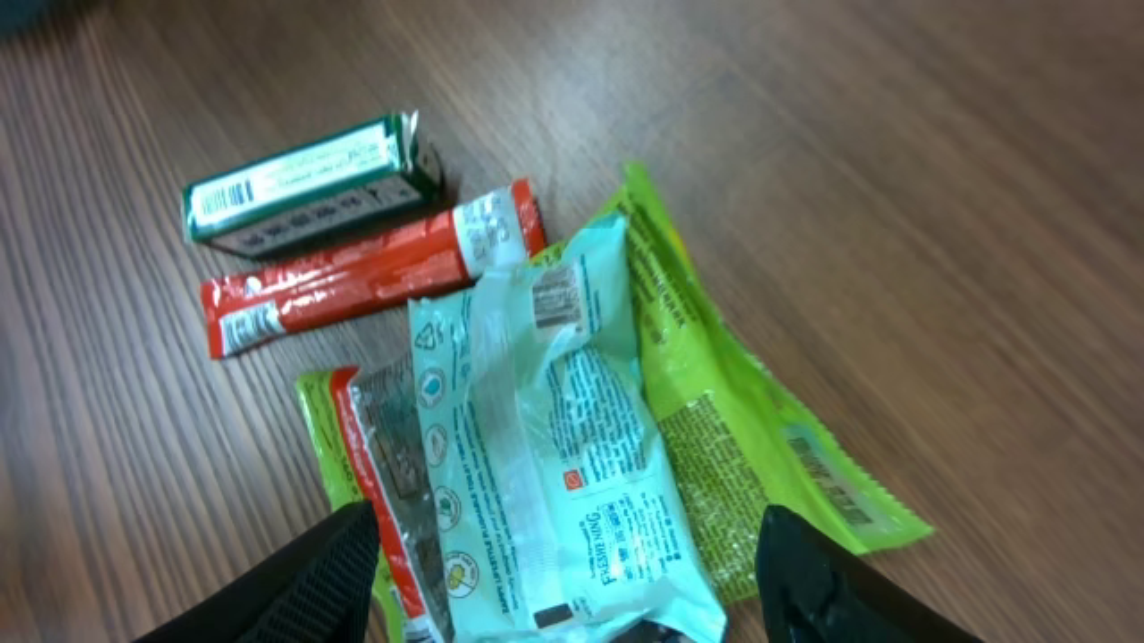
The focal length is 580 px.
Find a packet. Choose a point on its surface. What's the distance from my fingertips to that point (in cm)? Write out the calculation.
Where the fingertips would meet: at (565, 532), depth ≈ 9.5 cm
Packet: at (569, 552), depth ≈ 16.0 cm
Forward = object depth - fingertip depth = 16.0 - 9.5 = 6.5 cm
Right of the fingertips ≈ 0.1 cm
Down from the fingertips ≈ 3.0 cm
Straight-line distance = √(forward² + right² + down²) = √(6.5² + 0.1² + 3.0²) = 7.2 cm
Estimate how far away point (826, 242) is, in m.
0.207
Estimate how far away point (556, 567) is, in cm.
15.9
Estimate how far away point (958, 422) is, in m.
0.187
